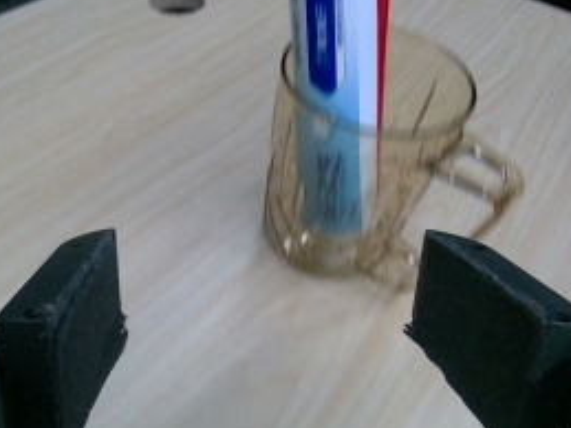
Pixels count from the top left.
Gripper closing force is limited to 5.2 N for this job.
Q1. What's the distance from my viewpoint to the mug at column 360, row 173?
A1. 7.9 in

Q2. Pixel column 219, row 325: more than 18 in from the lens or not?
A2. no

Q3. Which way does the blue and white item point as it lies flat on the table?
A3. It is not lying flat on the table; it is standing upright inside a see-through container.

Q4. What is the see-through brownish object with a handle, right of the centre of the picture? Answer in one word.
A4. Mug

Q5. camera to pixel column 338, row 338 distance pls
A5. 9.1 in

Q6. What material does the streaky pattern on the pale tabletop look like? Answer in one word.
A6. Wood

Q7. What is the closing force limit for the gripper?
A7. The gripper's closing force is limited to 5.2 N.

